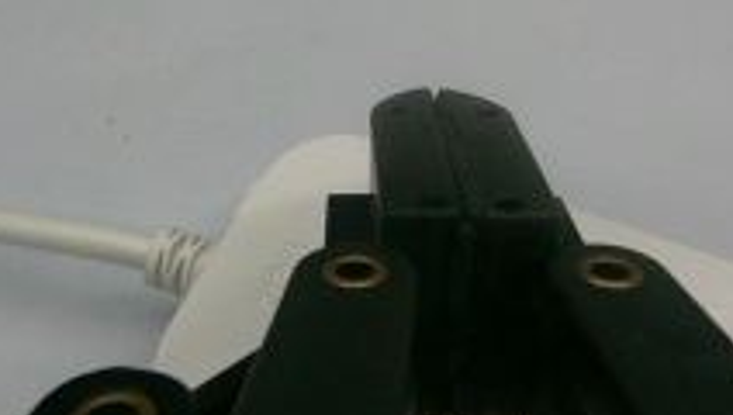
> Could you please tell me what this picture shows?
A black two-fingered gripper is in front of a smooth white object with a cord, which looks like a power strip.
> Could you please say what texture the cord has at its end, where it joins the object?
Ridged, with grooves around it
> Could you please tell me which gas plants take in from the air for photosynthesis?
Carbon dioxide
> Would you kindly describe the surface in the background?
It is a plain, pale grey surface.
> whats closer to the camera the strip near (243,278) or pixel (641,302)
I'd say pixel (641,302).
